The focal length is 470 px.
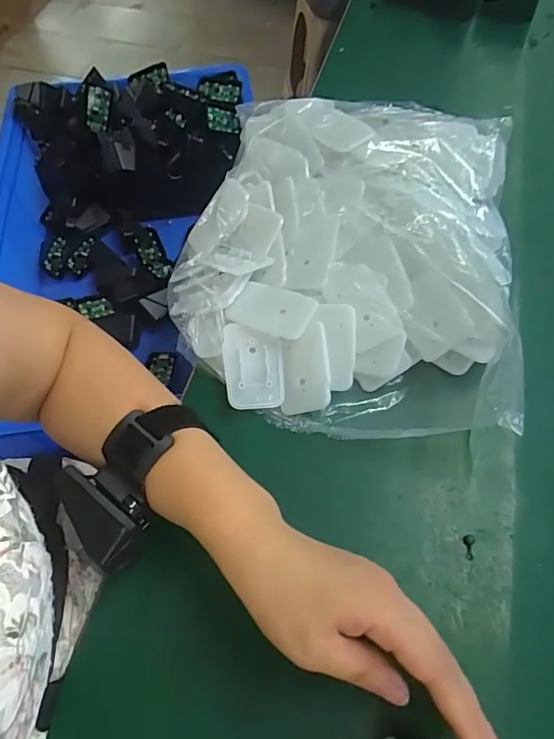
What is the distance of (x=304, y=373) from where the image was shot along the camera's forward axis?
34.5 centimetres

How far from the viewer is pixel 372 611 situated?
0.726 ft

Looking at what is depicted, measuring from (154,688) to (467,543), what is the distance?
0.212m

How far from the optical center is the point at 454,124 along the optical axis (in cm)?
41.8

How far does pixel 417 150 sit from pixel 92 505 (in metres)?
0.371

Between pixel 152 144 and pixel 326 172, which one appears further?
pixel 152 144

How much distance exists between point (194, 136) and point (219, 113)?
0.050 m

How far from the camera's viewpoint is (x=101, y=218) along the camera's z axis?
0.751 m

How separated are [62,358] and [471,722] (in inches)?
11.10

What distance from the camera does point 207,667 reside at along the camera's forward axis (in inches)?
11.07

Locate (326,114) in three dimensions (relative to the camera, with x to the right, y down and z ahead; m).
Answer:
(0.045, -0.232, 0.424)

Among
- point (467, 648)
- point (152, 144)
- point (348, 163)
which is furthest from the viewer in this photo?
point (152, 144)

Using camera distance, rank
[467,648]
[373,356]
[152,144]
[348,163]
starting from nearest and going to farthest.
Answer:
1. [467,648]
2. [373,356]
3. [348,163]
4. [152,144]

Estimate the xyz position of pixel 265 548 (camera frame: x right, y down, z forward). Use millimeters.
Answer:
(-6, 89, 231)

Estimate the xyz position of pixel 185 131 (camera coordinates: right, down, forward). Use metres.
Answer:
(-0.138, -0.359, 0.701)

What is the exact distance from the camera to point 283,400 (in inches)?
13.70

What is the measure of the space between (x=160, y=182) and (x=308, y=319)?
0.492 metres

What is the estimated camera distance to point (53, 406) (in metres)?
0.282

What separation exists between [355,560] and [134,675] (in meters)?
0.153

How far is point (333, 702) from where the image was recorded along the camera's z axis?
10.46 inches

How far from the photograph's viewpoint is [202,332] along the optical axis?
0.377m

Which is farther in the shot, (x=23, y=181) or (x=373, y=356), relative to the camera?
(x=23, y=181)

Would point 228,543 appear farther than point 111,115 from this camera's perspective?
No
